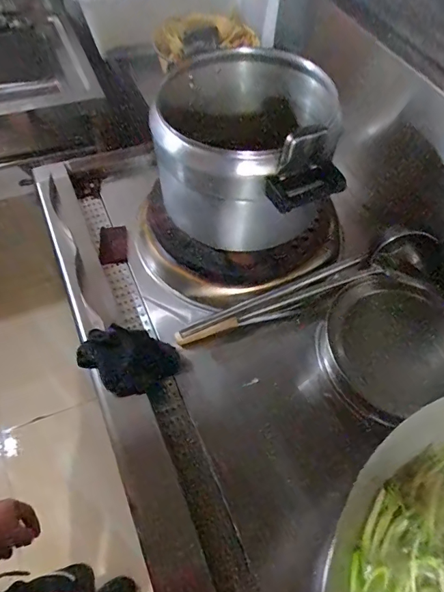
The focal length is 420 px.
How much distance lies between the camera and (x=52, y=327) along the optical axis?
182.4cm

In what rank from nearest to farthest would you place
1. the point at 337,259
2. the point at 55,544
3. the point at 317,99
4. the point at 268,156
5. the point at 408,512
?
the point at 408,512
the point at 268,156
the point at 317,99
the point at 337,259
the point at 55,544

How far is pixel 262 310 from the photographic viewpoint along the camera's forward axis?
0.842 m

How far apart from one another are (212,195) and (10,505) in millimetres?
610

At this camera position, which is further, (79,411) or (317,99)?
(79,411)

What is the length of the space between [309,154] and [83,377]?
1.715m

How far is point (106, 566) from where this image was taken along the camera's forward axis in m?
1.399

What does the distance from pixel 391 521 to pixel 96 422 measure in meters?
1.159

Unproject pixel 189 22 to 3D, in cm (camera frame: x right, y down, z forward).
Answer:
(-11.1, -93.4, 142.8)

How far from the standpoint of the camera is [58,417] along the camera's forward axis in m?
1.438

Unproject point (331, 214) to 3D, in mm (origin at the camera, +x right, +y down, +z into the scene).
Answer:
(228, -170, 871)

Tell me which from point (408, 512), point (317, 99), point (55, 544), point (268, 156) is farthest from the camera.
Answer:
point (55, 544)

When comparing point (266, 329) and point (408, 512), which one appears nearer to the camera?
point (408, 512)

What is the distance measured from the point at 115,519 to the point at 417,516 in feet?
4.042

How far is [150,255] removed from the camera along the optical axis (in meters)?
1.021

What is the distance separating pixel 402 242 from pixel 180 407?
56.7 cm

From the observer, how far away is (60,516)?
1.416 m

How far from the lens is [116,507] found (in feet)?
4.797

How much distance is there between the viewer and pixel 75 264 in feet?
2.922

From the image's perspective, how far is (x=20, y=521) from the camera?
60.8 cm

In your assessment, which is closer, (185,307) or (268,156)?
(268,156)

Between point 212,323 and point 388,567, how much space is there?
46.6 cm

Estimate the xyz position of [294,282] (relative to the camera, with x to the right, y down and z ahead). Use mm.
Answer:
(148, -27, 857)
